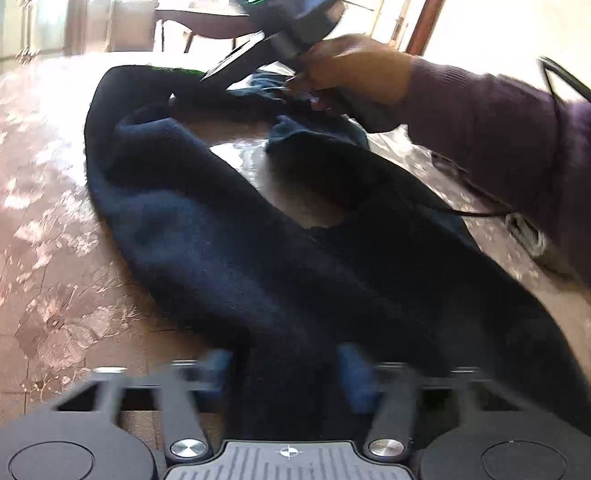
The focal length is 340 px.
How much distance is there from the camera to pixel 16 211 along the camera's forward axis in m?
0.203

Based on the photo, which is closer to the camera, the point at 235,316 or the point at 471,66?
the point at 235,316

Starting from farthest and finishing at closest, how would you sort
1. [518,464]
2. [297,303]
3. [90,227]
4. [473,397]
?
1. [90,227]
2. [297,303]
3. [473,397]
4. [518,464]

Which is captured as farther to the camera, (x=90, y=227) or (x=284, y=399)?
(x=90, y=227)

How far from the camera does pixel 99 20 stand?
1.849 m

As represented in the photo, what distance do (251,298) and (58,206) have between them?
0.189 meters

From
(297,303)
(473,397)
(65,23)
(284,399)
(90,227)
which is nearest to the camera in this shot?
(473,397)

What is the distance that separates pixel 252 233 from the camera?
18.1 cm

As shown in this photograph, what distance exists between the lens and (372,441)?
0.061 metres

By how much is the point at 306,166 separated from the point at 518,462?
0.292 m

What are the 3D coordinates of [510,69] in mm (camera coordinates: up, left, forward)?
(1077, -1314, 1584)

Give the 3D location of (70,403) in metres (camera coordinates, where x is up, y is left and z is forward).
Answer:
(-0.043, 0.060, 0.068)

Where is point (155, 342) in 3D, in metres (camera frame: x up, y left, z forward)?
(-0.053, 0.073, 0.162)

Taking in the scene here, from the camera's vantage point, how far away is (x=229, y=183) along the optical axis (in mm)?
193

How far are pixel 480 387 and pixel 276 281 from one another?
11.1cm

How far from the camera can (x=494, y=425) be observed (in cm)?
5.9

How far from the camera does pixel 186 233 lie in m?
0.176

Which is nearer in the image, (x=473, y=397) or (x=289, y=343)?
(x=473, y=397)

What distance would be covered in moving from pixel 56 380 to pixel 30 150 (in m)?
0.273

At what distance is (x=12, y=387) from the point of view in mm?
114

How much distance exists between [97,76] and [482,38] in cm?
233.3

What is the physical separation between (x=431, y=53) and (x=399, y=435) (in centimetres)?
286.6

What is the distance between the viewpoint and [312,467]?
0.173 feet
